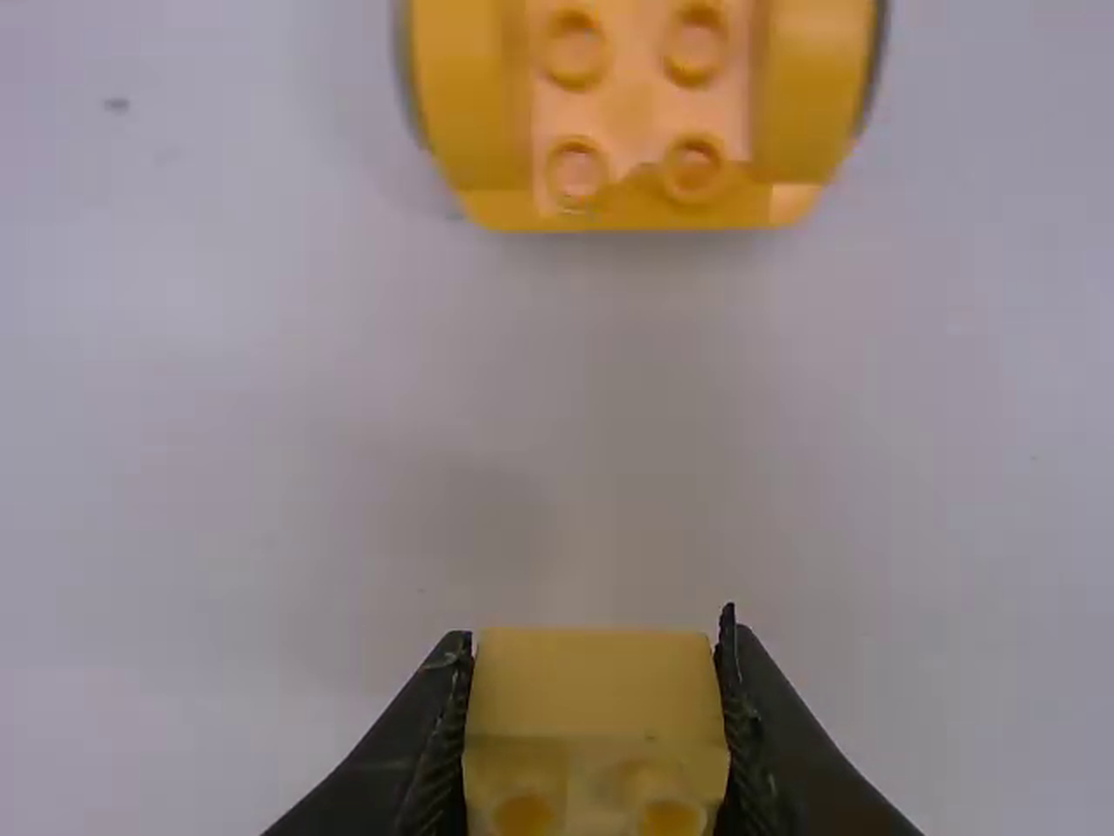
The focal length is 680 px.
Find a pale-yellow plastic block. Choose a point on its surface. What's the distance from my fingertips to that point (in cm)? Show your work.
Where the fingertips would meet: at (575, 671), depth ≈ 9.5 cm
Pale-yellow plastic block: at (594, 739), depth ≈ 6.8 cm
Ahead = object depth - fingertip depth = 6.8 - 9.5 = -2.7 cm
Right of the fingertips ≈ 0.2 cm
Down from the fingertips ≈ -0.3 cm
Total distance = √(ahead² + right² + down²) = √((-2.7)² + 0.2² + (-0.3)²) = 2.7 cm
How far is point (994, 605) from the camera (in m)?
0.125
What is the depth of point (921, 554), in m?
0.124
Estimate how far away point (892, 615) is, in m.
0.128
